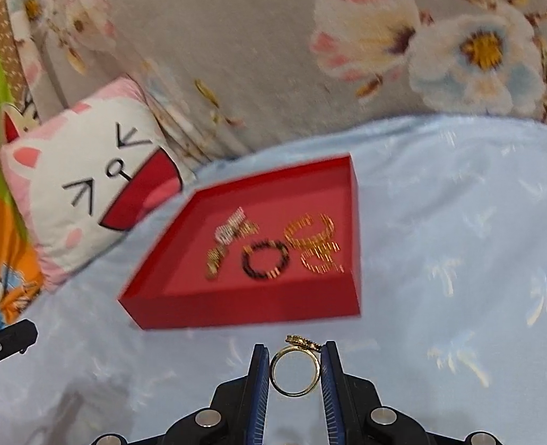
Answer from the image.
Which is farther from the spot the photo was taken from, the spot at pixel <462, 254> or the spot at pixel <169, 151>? spot at pixel <169, 151>
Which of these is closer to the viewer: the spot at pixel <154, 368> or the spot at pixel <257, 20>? spot at pixel <154, 368>
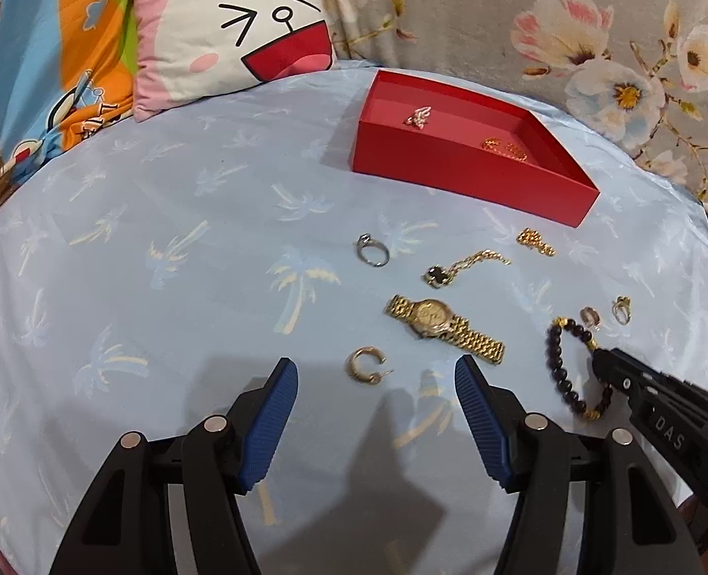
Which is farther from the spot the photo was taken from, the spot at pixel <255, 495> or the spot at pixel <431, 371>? spot at pixel <431, 371>
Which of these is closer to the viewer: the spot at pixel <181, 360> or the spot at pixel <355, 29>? spot at pixel <181, 360>
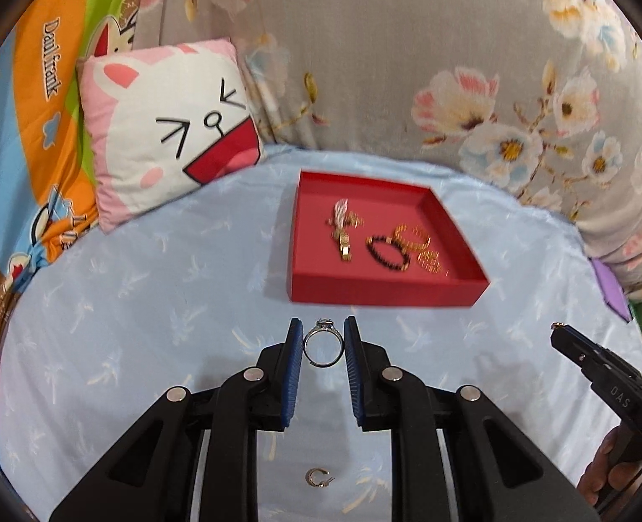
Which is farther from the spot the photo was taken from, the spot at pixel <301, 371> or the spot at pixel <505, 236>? spot at pixel <505, 236>
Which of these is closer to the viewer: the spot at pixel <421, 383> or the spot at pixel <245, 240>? spot at pixel <421, 383>
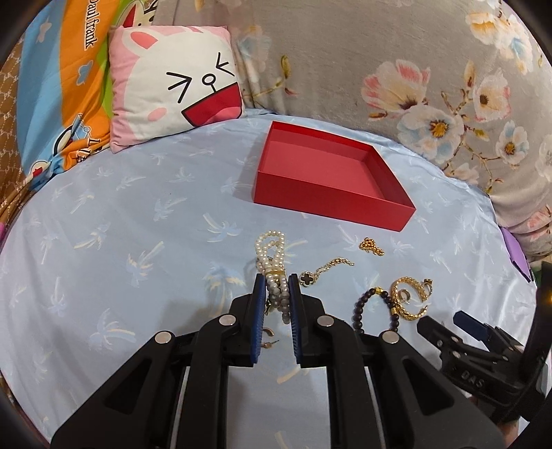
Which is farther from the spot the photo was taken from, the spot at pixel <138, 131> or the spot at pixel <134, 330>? spot at pixel <138, 131>
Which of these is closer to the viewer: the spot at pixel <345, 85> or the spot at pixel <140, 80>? spot at pixel <140, 80>
